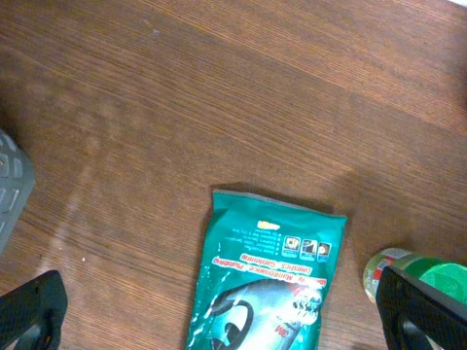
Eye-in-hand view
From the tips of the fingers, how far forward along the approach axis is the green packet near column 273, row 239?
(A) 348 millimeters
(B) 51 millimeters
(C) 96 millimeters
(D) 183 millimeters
D
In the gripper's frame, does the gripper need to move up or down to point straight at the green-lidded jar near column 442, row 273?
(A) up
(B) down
B
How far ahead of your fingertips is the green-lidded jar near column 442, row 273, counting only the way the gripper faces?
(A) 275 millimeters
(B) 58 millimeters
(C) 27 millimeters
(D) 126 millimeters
D
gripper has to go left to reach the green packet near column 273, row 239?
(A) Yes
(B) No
B
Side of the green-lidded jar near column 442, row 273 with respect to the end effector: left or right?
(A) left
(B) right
B
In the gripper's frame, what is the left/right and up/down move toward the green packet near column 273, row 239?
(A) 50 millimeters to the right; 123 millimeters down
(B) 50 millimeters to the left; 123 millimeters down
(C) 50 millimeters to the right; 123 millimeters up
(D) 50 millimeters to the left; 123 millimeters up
A
